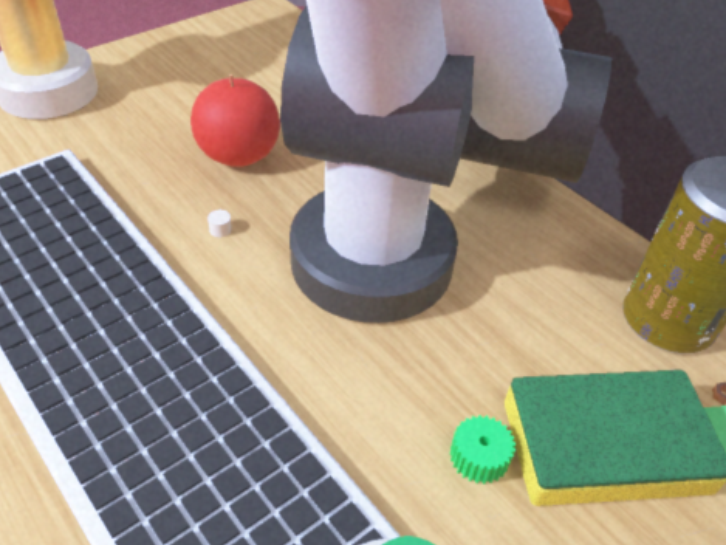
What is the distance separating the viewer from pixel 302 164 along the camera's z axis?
0.612 m

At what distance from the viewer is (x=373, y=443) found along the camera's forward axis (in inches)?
16.77

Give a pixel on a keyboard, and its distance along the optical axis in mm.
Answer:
[147, 417], 412 mm

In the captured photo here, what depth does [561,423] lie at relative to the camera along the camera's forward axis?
411 millimetres

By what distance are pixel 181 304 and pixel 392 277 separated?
0.466 ft

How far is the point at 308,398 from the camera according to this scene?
1.464ft

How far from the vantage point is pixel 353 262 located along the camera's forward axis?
19.02 inches

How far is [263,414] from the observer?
417 mm

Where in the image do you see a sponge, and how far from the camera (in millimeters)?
(613,437), 406 millimeters

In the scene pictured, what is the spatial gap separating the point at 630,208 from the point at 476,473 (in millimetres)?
466

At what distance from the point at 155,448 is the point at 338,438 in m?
0.106

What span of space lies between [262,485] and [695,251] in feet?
0.942

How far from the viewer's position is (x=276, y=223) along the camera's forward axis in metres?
0.558

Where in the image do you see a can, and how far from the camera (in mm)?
(708, 251), 420 mm

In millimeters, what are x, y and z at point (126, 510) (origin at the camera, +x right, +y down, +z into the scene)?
(-125, 126, 372)

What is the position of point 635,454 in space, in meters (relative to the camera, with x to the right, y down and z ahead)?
(0.154, 0.103, 0.399)

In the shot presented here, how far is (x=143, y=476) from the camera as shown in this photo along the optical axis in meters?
0.386
